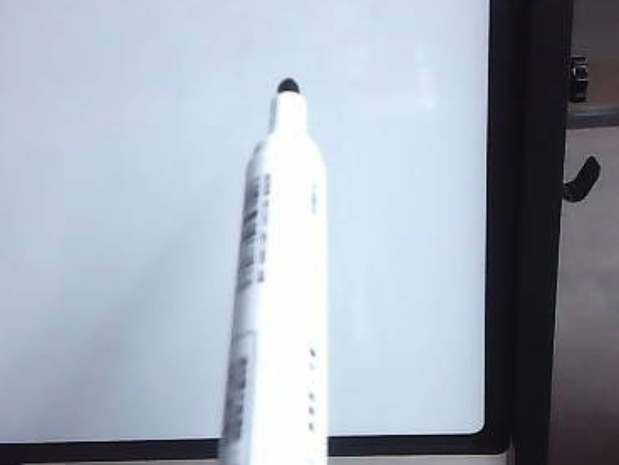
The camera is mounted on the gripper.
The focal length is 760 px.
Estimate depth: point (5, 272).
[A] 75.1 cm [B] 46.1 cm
[B] 46.1 cm
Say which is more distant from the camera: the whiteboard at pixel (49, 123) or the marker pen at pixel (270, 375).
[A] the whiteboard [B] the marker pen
[A] the whiteboard
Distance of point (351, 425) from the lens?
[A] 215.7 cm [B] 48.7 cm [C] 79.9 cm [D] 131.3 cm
[B] 48.7 cm
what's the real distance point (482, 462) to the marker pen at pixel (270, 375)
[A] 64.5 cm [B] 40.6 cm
[B] 40.6 cm
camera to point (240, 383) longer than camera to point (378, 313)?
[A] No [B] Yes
[A] No
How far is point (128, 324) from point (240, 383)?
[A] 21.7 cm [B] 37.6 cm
[B] 37.6 cm
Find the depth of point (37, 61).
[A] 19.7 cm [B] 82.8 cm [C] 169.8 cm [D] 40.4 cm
[D] 40.4 cm
